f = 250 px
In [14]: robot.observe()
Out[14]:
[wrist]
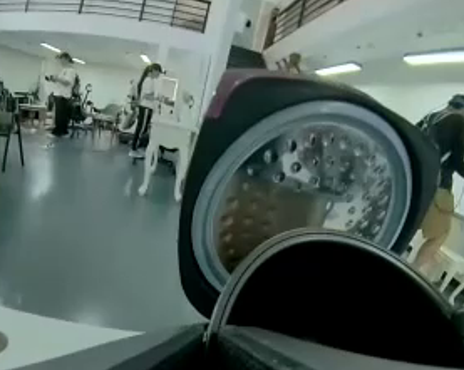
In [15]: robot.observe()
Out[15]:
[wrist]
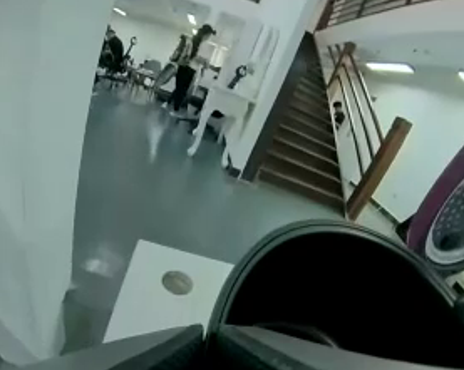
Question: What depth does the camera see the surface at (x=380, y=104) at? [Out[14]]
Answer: 0.19 metres.

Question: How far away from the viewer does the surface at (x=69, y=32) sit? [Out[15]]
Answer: Roughly 0.35 metres.

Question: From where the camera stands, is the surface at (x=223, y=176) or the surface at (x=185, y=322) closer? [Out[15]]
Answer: The surface at (x=185, y=322), it seems.

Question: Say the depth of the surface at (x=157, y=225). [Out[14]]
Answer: Roughly 2.08 metres.

